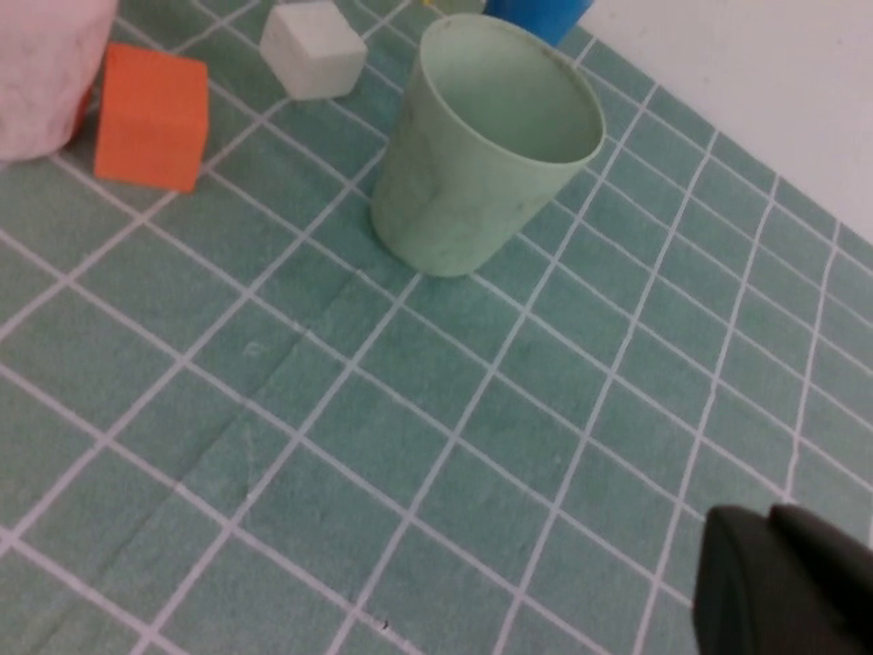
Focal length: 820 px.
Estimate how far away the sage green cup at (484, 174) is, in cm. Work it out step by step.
Physical size ≈ 10.3 cm
Endpoints: (453, 274), (530, 34)
Size in pixels = √((530 − 453)² + (274 − 34)²) = 252 px
Depth = focal length × physical size / size in pixels = 820 × 10.3 / 252 = 33.5 cm
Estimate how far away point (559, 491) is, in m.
0.335
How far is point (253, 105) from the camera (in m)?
0.379
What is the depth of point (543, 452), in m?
0.343
